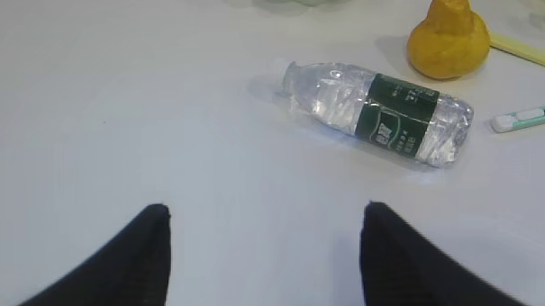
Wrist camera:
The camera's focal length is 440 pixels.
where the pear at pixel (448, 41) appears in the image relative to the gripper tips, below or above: above
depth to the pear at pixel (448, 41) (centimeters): 41.9
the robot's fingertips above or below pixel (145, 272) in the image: above
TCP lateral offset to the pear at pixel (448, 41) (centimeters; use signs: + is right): 17.5
